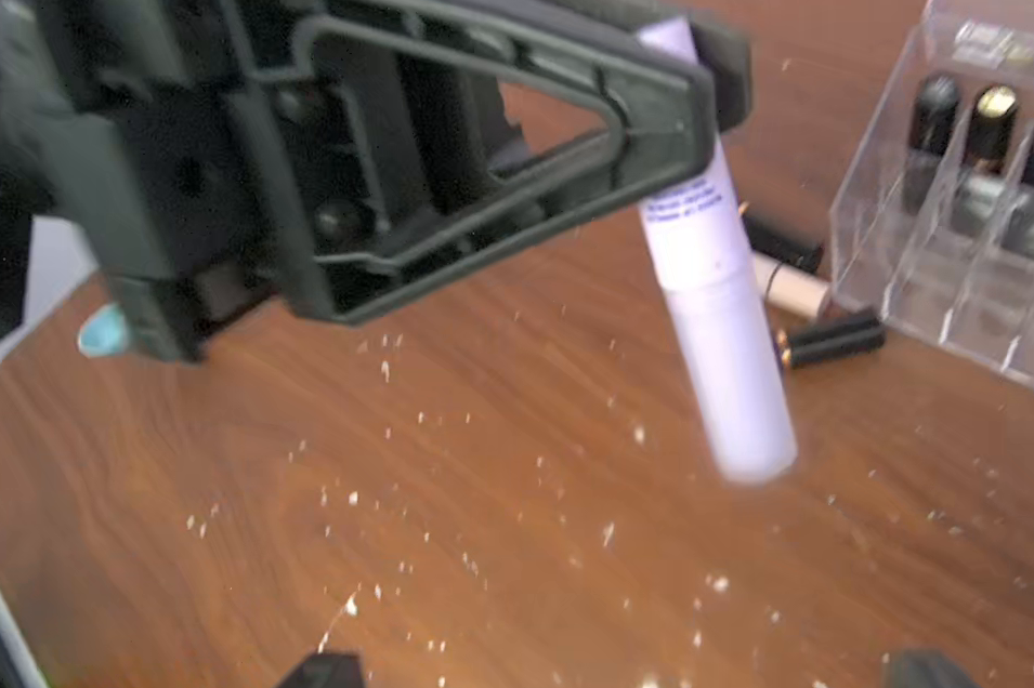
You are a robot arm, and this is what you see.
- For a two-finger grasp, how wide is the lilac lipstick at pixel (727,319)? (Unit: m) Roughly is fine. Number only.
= 0.02
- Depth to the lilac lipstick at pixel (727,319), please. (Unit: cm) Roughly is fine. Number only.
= 14
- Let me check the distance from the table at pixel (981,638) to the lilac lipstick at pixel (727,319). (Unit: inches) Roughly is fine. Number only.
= 10
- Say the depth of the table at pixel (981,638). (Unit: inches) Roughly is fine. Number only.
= 12
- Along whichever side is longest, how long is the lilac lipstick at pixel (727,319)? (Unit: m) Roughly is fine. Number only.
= 0.06
